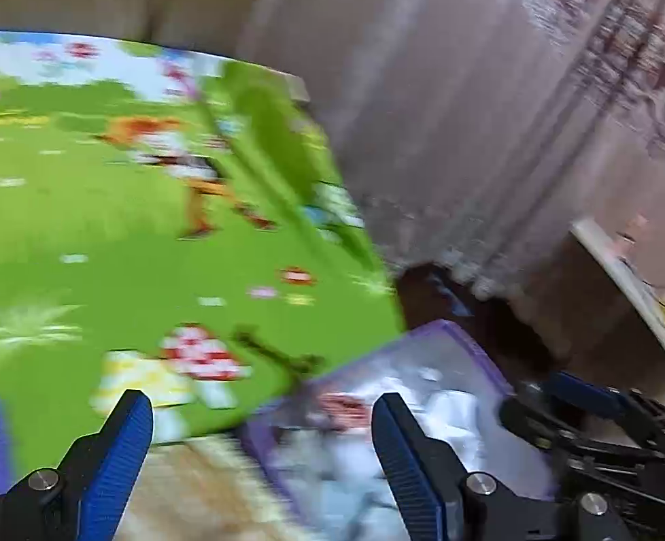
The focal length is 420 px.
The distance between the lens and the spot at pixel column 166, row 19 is 22.6 inches.
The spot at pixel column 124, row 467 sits 3.3 inches from the camera.
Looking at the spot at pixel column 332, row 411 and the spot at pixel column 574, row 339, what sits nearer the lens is the spot at pixel column 332, row 411.
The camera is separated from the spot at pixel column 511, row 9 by 30.4 inches.
